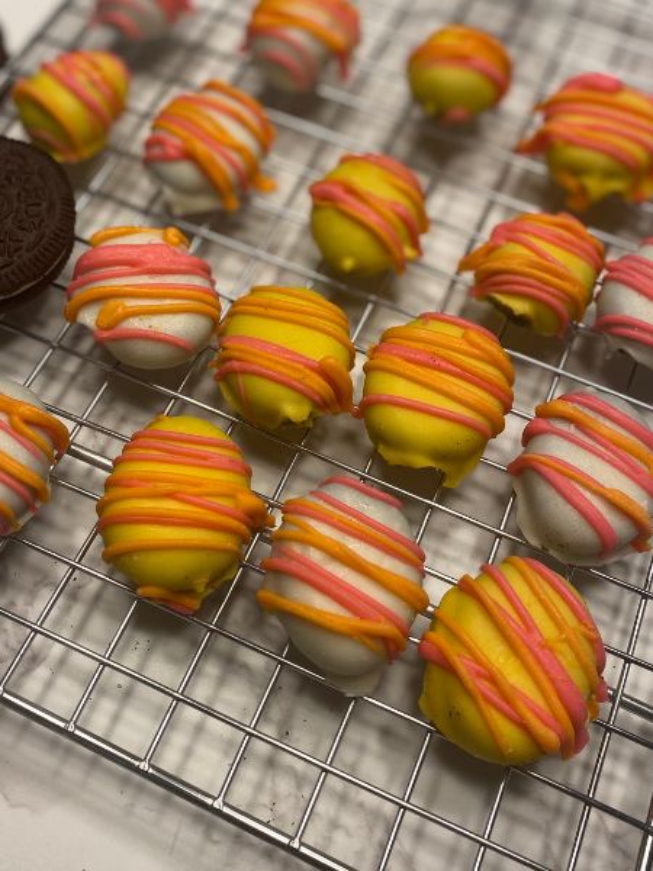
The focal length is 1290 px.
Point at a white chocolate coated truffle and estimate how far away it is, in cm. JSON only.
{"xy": [344, 579], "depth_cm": 26.8}
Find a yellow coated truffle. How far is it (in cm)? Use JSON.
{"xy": [512, 665], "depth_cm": 26.2}
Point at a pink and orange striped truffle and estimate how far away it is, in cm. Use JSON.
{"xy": [537, 270], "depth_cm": 30.6}
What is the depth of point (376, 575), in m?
0.267
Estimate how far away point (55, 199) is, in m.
0.312
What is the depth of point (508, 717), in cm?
25.9
